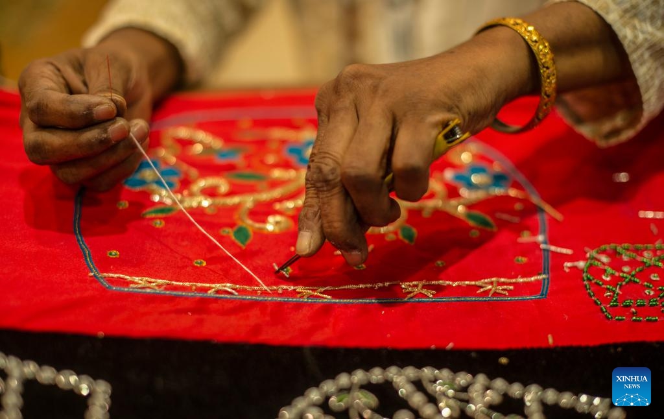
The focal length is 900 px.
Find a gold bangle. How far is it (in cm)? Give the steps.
Position in the image: (543, 65)
Edges: (525, 23), (535, 124)
Size in the image = sqrt((535 - 525)^2 + (124 - 23)^2) = 101 px
Real size ≈ 6.3 cm
Depth = focal length * real size / size in the image = 900 * 6.3 / 101 = 56.1 cm
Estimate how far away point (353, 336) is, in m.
0.476
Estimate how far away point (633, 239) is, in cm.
57.1
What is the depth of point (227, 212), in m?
0.581
